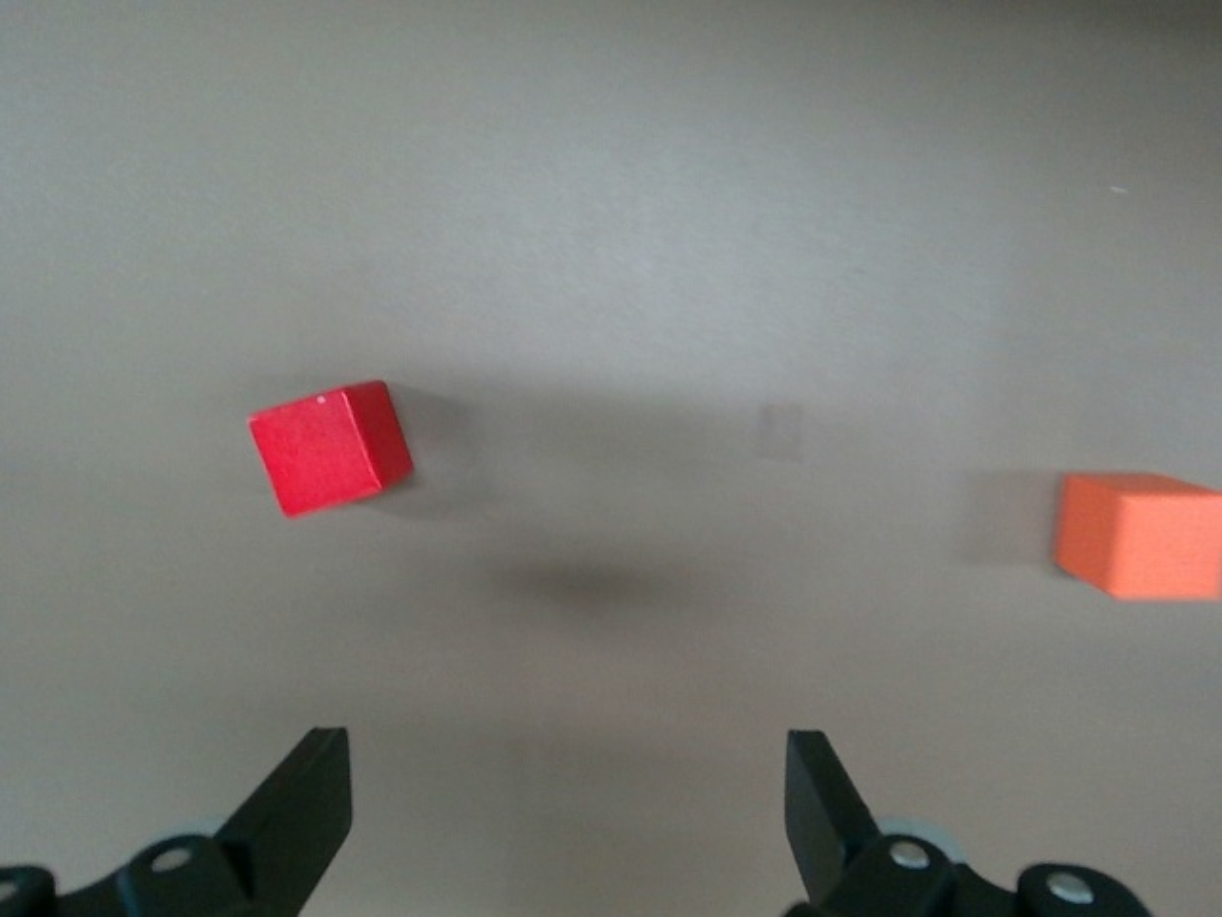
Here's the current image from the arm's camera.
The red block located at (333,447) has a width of 6cm.
